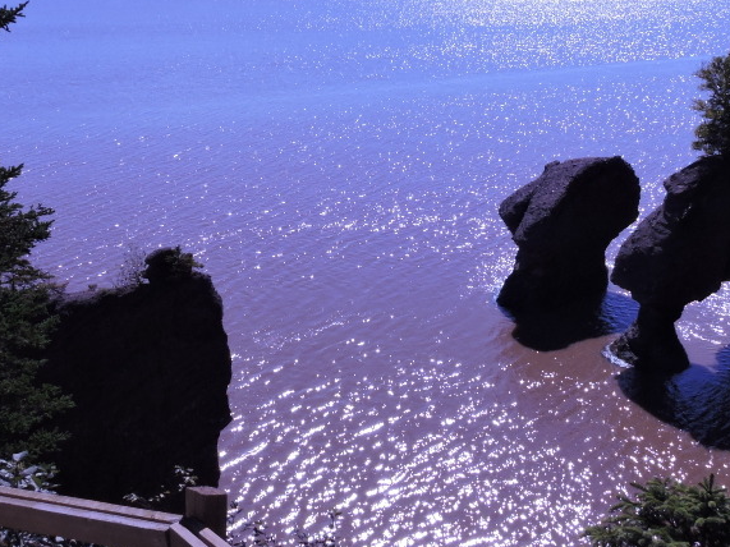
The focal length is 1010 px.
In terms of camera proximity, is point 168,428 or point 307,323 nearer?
point 168,428

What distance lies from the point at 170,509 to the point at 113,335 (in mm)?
3316

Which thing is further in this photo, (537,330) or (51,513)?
(537,330)

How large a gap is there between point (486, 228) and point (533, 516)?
20.7 metres

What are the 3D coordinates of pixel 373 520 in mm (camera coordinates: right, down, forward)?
(189, 4766, 19621)

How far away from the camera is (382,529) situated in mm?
19274

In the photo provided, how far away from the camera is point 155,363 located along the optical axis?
1959cm

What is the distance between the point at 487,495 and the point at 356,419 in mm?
4521

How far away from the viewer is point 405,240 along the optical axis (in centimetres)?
3739

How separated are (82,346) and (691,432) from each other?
13.9m

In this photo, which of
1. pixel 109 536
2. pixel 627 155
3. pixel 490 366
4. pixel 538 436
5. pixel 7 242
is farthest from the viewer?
pixel 627 155

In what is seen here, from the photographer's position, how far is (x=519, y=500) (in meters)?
20.1

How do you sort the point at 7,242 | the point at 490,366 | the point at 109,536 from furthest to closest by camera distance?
the point at 490,366 > the point at 7,242 > the point at 109,536

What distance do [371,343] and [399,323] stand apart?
171 cm

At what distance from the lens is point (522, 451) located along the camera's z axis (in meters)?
22.3

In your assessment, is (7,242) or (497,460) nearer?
(7,242)

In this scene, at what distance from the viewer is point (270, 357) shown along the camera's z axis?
1076 inches

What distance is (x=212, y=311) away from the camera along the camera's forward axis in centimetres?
1992

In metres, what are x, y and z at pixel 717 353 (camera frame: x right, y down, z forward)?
(10.23, 2.33, 28.43)

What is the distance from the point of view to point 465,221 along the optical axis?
3980 cm

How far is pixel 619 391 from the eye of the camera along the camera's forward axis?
25.7 meters

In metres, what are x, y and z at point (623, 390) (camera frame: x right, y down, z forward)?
(6.71, 3.05, 25.76)

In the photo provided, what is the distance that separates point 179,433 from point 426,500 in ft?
16.4
